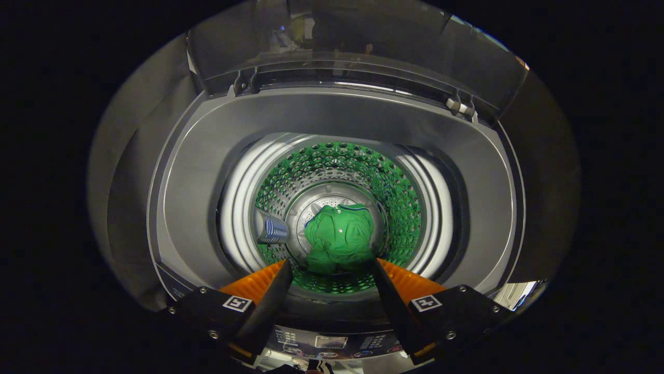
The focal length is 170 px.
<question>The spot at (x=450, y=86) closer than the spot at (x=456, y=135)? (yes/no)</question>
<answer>Yes.</answer>
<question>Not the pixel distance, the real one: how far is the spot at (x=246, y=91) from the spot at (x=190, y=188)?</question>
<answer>13.3 centimetres.</answer>
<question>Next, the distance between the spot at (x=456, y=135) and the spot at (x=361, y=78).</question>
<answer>11.9 centimetres.</answer>
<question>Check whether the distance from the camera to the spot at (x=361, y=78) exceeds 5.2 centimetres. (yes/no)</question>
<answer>Yes.</answer>
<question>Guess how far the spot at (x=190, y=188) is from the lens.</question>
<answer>13.5 centimetres.</answer>
